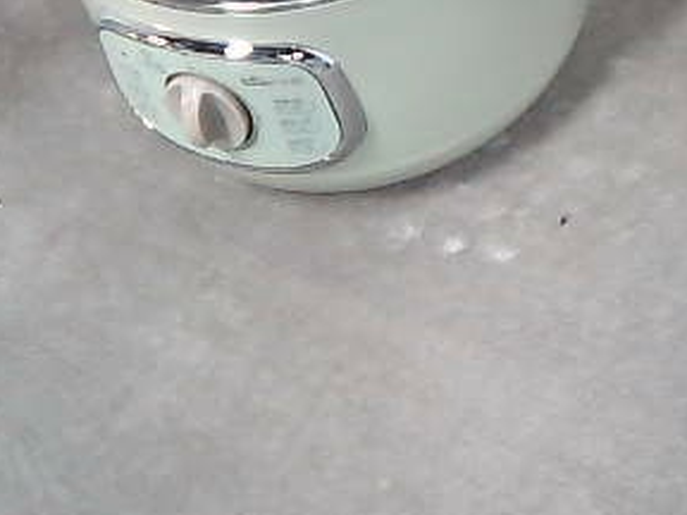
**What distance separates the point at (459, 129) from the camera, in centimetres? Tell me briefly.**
The point at (459, 129) is at a depth of 50.1 cm.

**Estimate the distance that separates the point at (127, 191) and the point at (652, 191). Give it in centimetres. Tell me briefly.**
The estimated distance from the point at (652, 191) to the point at (127, 191) is 26.8 cm.

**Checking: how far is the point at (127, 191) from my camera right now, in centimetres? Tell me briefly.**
The camera sees the point at (127, 191) at a depth of 58.2 cm.

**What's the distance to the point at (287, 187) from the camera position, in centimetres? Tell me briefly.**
Looking through the camera, the point at (287, 187) is about 53.3 cm away.

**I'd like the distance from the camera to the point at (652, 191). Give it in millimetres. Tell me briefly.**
The camera is separated from the point at (652, 191) by 506 mm.

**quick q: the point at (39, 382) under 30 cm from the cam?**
no

